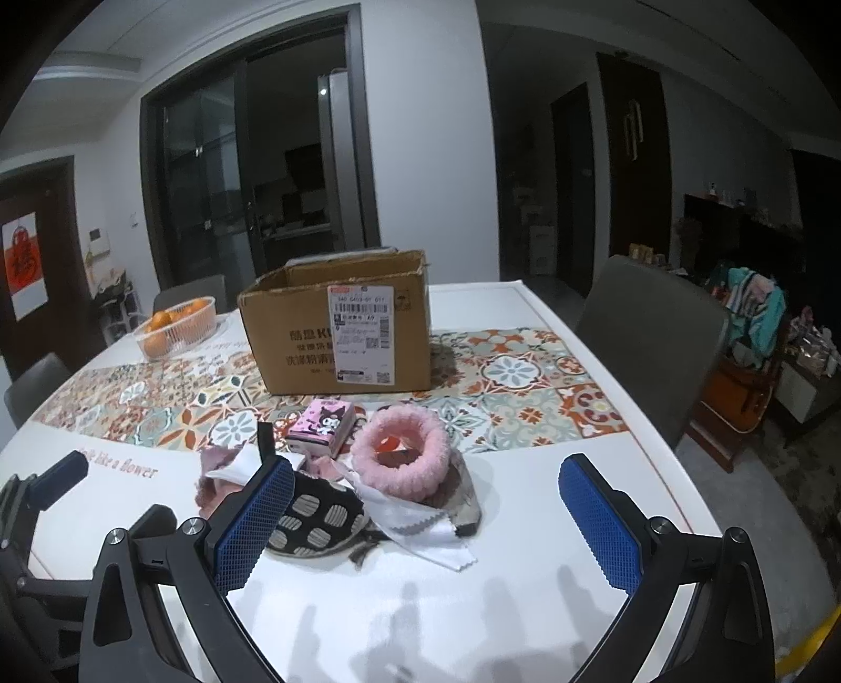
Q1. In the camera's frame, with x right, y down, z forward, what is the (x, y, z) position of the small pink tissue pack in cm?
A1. -10.2, 6.6, 30.8

